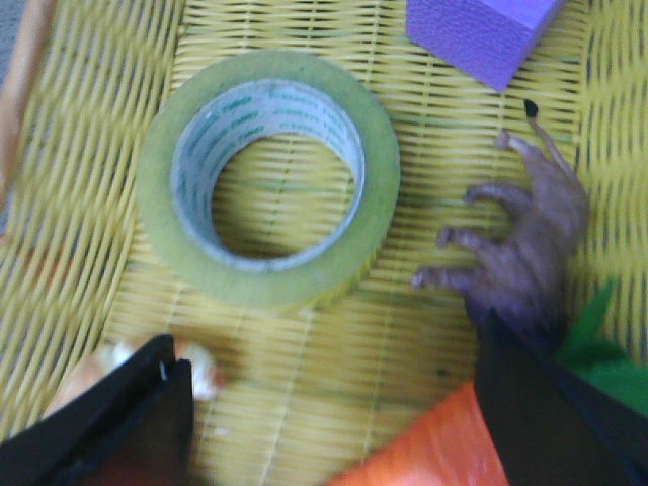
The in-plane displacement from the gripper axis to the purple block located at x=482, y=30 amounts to 7 centimetres to the right and 8 centimetres up.
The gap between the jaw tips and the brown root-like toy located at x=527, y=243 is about 13 centimetres.
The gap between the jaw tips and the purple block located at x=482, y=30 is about 17 centimetres.
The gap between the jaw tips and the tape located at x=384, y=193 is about 10 centimetres.
